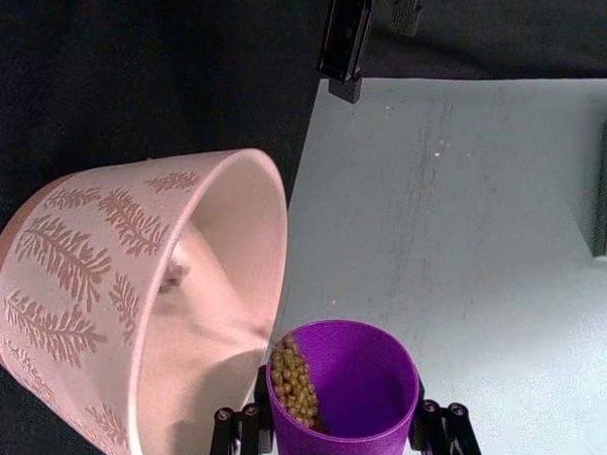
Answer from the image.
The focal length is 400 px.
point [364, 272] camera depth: 758 millimeters
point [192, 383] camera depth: 205 millimeters
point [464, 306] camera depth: 712 millimeters
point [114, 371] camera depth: 109 millimeters
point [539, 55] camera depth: 698 millimeters
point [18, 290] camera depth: 131 millimeters
